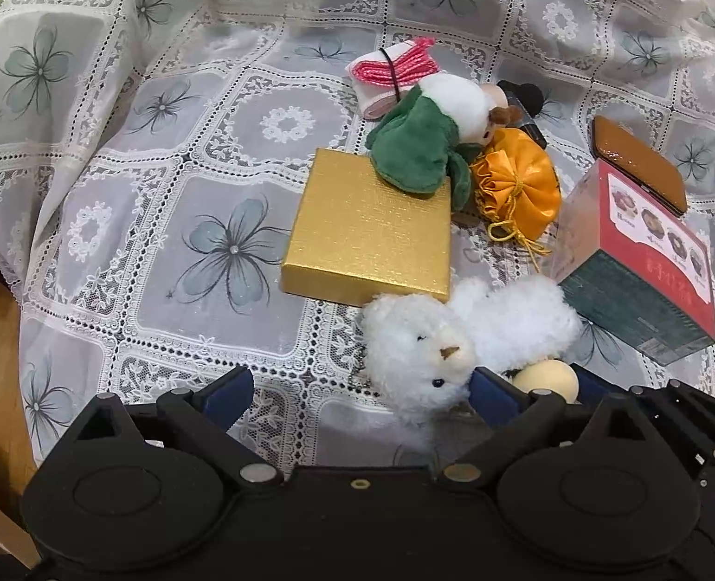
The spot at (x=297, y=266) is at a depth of 16.6 cm.
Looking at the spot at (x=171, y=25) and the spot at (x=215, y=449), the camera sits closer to the spot at (x=215, y=449).
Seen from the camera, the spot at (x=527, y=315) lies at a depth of 15.7 cm.
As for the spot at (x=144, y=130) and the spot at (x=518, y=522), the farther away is the spot at (x=144, y=130).
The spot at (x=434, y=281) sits 17.4 cm from the camera.
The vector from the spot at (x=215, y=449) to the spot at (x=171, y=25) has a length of 42.6 cm.
